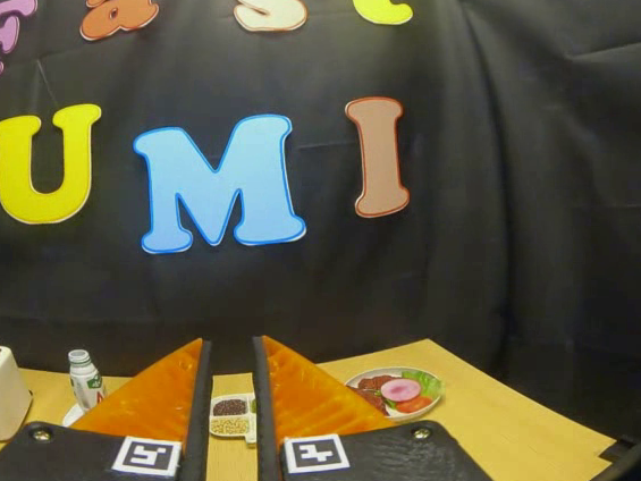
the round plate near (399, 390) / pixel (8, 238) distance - 39.8 inches.
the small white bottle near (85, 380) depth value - 21.5 inches.
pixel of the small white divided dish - (232, 415)
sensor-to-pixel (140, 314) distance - 31.9 inches.
